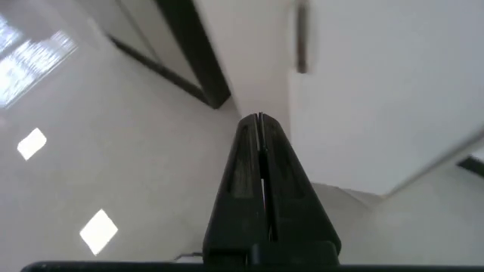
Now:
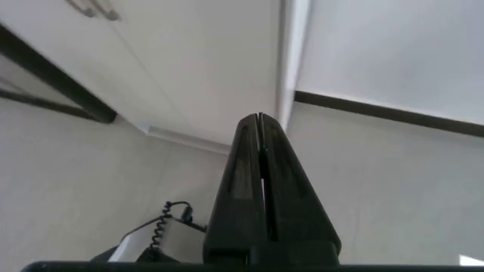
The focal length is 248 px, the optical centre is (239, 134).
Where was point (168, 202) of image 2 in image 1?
hidden
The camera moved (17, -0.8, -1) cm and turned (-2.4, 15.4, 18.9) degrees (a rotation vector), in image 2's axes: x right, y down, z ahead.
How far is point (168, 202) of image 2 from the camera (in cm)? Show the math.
Match in image 1: hidden, so can't triangulate
Depth by eye ~ 92.3 cm
